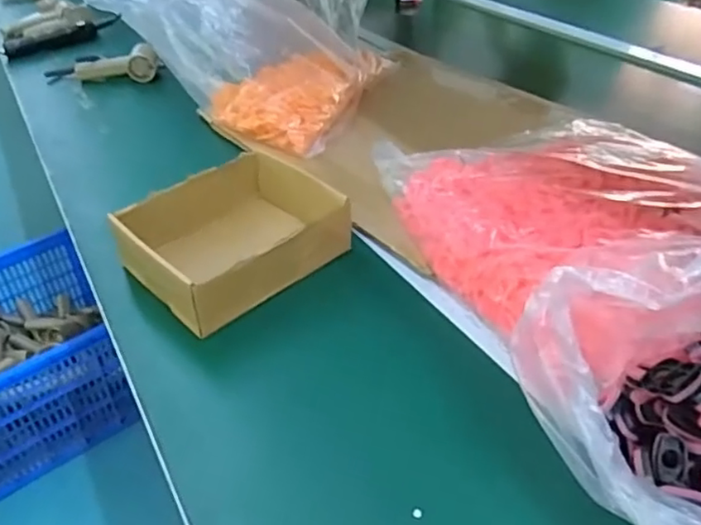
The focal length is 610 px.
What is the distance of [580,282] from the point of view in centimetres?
41.2

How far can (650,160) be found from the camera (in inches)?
25.84

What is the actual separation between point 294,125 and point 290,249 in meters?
0.278

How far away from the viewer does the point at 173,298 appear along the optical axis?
1.906 feet

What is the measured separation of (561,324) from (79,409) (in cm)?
116.2

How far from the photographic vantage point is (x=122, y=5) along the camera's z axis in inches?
32.66

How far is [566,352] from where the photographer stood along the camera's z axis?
0.415 m

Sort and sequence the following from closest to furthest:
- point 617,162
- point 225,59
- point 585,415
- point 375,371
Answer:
1. point 585,415
2. point 375,371
3. point 617,162
4. point 225,59

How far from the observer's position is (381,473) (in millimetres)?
491

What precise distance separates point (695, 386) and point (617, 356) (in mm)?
71

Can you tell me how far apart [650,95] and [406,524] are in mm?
2102

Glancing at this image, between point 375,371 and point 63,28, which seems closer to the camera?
point 375,371

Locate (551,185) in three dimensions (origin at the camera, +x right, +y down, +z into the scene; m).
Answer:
(0.203, -0.079, 0.636)

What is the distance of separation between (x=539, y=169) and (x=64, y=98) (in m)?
0.812

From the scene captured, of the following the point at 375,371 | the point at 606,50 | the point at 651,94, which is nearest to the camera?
the point at 375,371

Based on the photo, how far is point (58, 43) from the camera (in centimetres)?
124.4

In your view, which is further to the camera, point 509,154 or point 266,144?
point 266,144

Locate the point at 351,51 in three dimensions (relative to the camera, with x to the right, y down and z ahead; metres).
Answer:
(0.000, -0.358, 1.017)

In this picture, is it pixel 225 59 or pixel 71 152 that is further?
pixel 71 152

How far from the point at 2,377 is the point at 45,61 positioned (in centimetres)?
65.9

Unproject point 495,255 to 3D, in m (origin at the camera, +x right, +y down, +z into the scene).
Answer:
(0.137, -0.008, 0.596)

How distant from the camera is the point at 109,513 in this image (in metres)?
1.224

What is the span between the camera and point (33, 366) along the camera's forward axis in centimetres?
117.5
